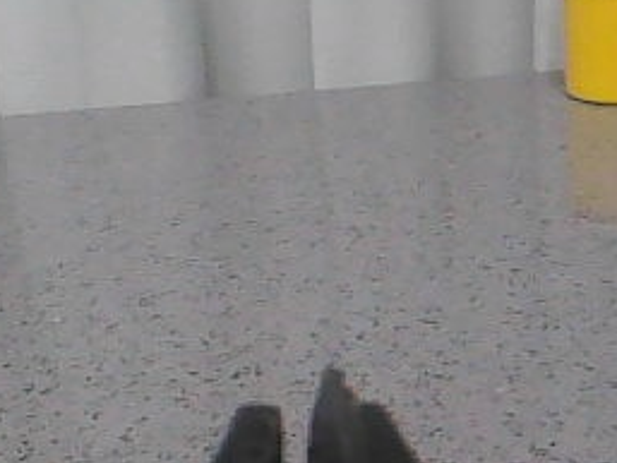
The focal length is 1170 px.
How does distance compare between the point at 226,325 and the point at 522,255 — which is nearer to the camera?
the point at 226,325

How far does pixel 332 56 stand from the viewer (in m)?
0.712

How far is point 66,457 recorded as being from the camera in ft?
1.077

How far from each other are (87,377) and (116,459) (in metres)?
0.055

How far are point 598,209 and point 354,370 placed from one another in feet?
0.528

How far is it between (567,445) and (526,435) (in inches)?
0.46

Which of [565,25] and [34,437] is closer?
[34,437]

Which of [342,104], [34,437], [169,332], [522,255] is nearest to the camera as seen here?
[34,437]

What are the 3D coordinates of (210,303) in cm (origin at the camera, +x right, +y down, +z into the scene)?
(-3.5, 2.6, 42.1)

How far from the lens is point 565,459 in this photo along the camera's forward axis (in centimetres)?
30.2

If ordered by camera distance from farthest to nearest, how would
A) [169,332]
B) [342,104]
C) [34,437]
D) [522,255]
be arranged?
1. [342,104]
2. [522,255]
3. [169,332]
4. [34,437]

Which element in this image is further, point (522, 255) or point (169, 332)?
point (522, 255)

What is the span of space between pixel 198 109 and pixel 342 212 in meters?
0.222

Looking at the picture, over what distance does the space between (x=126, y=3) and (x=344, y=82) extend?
5.48 inches

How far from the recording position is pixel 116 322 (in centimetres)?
41.2

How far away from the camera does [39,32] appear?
70.5 cm

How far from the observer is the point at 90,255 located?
1.580 ft

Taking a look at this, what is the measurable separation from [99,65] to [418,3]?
0.196m

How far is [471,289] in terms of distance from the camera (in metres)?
0.410

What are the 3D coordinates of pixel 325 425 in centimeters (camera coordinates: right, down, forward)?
(0.2, 1.9, 11.6)

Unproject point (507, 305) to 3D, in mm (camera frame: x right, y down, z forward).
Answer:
(67, 25, 394)

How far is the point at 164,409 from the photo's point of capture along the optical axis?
0.348 metres

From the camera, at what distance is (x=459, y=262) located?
0.435m
